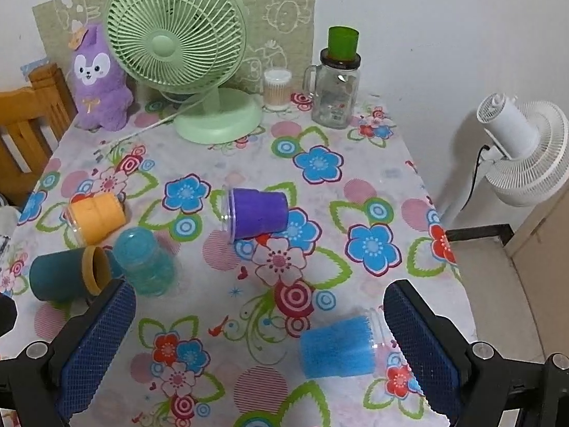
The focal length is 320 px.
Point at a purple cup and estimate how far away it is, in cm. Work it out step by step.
Position in the image: (251, 212)
Edges: (254, 236), (256, 189)
Apparent span = √((256 - 254)² + (236 - 189)²) = 47 px
Actual span ≈ 5.9 cm
Depth = focal length · actual span / apparent span = 320 · 5.9 / 47 = 40.2 cm
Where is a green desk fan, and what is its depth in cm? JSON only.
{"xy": [176, 20], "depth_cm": 35.7}
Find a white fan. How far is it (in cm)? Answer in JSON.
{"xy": [530, 160], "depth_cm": 54.0}
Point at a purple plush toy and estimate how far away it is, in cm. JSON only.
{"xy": [104, 97], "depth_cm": 56.6}
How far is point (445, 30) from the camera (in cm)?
56.2
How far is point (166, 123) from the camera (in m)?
0.63
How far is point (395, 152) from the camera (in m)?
0.55
